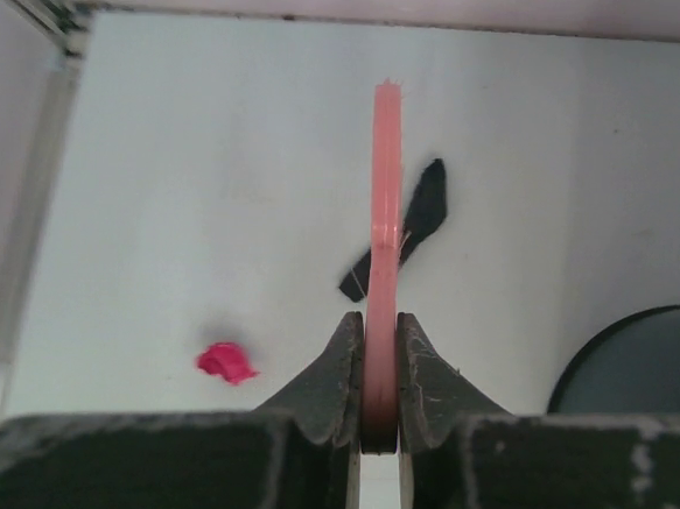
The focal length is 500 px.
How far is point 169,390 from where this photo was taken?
437 millimetres

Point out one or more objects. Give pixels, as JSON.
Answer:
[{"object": "pink brush", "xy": [387, 182]}, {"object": "black scrap", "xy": [408, 235]}]

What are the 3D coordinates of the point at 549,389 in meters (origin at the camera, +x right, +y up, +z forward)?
(0.166, -0.107, 0.378)

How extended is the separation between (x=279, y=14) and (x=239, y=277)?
0.250m

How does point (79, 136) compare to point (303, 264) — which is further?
point (79, 136)

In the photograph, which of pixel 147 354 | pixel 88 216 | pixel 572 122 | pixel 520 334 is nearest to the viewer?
pixel 520 334

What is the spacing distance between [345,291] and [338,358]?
316 millimetres

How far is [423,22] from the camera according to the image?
454 millimetres

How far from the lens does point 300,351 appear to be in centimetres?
42.2

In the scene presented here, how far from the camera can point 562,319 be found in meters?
0.386

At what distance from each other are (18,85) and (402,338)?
565 mm

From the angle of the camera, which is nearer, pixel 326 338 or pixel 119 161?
pixel 326 338

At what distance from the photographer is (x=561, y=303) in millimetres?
388

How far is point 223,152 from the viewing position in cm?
47.2

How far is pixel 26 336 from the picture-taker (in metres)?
0.473

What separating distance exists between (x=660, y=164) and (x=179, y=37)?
45.8cm

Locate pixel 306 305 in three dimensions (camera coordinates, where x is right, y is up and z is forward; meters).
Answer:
(-0.027, -0.044, 0.429)

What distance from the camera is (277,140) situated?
464 millimetres
